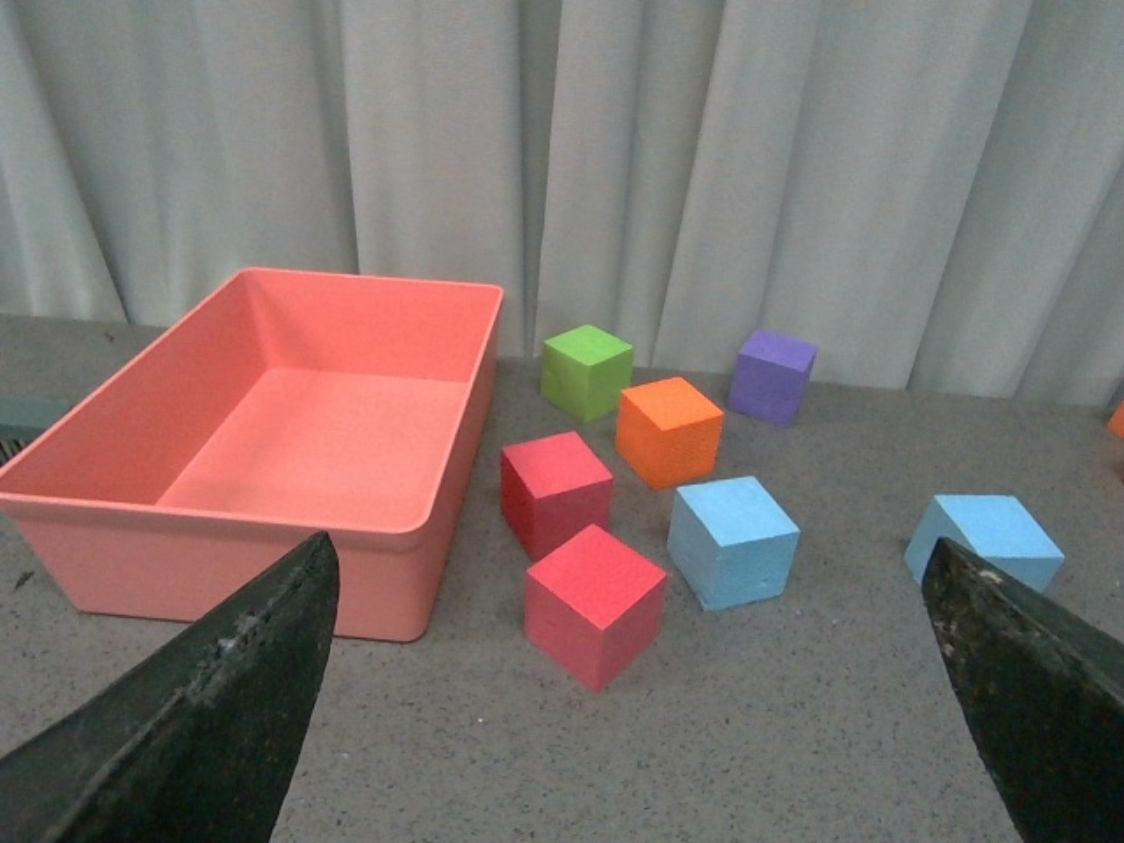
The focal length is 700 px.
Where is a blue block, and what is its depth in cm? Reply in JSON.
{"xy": [731, 540], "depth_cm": 43.1}
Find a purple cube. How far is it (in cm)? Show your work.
Position in the image: (775, 360)
Edges: (758, 417), (782, 336)
Size in pixels = sqrt((782 - 758)**2 + (417 - 336)**2) = 84 px
Actual size ~ 7.8 cm
Distance = focal length * actual size / size in pixels = 700 * 7.8 / 84 = 65.0 cm
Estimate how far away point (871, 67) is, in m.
0.574
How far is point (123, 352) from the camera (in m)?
0.714
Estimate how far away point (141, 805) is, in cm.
6.1
